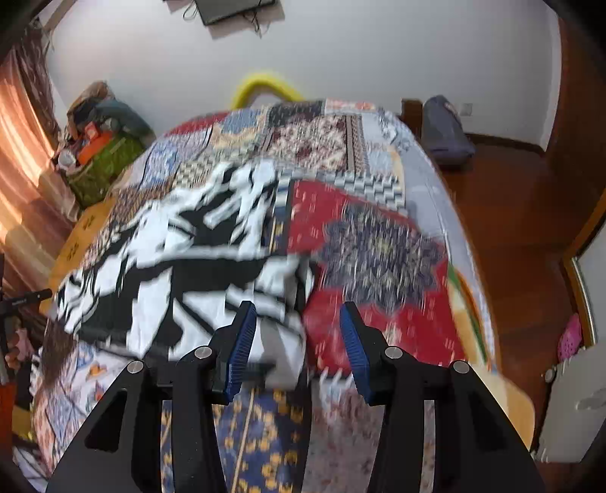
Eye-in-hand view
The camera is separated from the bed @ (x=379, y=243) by 195 mm.
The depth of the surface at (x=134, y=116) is 1115 mm.
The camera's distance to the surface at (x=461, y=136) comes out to 886 mm.
